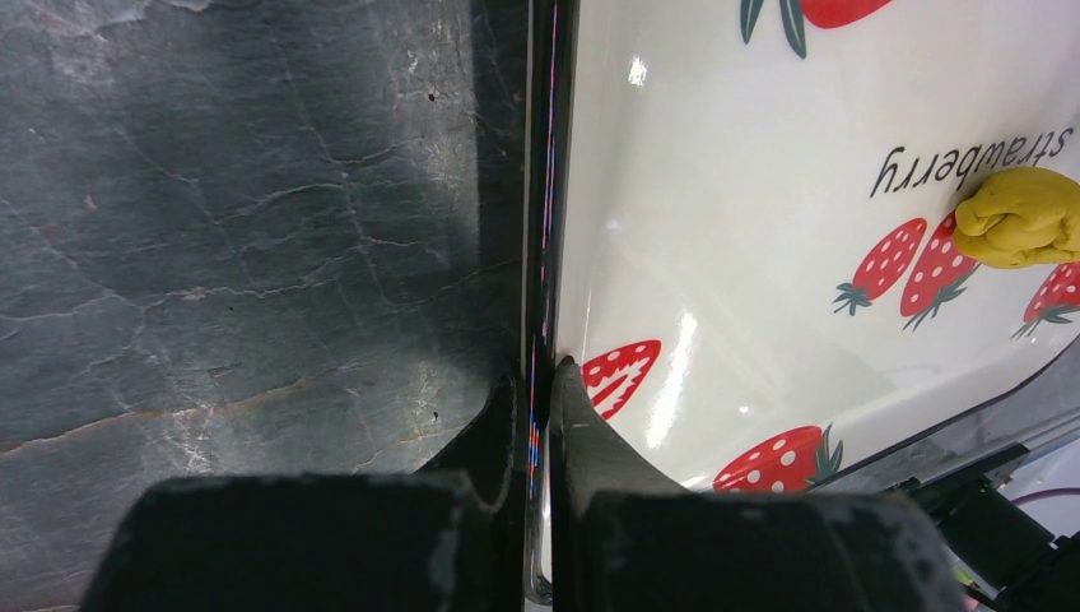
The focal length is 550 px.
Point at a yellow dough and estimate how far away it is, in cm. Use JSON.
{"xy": [1018, 219], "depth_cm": 19.6}
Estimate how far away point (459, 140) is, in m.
0.11
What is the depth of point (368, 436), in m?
0.14
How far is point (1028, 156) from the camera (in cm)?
20.6
